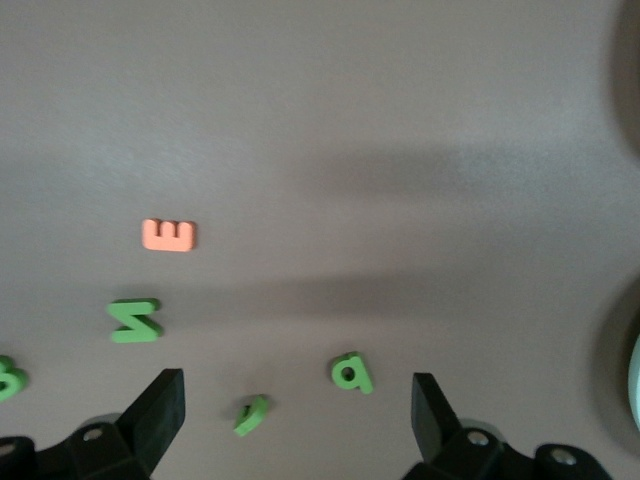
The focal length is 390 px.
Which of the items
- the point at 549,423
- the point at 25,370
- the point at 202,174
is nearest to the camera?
the point at 202,174

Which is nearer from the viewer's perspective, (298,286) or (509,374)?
(298,286)

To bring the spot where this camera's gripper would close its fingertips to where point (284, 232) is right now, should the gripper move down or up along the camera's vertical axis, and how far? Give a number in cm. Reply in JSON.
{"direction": "up", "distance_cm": 7.0}

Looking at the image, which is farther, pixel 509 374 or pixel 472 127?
pixel 509 374

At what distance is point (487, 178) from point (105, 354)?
300 millimetres

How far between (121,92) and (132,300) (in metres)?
0.139

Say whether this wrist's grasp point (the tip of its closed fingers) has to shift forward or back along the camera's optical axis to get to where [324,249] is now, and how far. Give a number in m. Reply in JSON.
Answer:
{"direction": "forward", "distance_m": 0.108}

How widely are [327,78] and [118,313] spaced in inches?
8.39

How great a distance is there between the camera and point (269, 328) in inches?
11.10

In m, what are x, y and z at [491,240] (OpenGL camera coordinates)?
(0.121, 0.003, -0.277)

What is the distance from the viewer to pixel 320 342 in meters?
0.286

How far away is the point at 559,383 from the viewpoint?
0.992ft

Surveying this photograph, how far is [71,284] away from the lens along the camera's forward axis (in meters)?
0.268

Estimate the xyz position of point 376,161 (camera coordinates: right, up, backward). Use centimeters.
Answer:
(3.6, 5.6, -26.2)

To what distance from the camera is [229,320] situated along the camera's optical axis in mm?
279

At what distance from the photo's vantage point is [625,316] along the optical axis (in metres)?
0.294

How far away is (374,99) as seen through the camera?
0.255 m

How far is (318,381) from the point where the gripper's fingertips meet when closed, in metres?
0.135

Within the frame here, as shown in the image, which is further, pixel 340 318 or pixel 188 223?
pixel 340 318

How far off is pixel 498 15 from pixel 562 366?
25.9 centimetres

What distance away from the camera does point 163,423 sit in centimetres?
13.1

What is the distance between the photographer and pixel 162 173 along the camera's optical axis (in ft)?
0.843

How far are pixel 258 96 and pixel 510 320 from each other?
0.242 meters

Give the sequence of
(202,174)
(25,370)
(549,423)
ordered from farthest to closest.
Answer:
(549,423) → (25,370) → (202,174)

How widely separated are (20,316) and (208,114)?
195mm

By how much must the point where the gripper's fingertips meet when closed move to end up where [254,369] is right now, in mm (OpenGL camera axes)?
(-41, -31, -124)

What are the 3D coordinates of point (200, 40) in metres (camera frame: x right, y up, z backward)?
(-0.077, 0.128, -0.242)
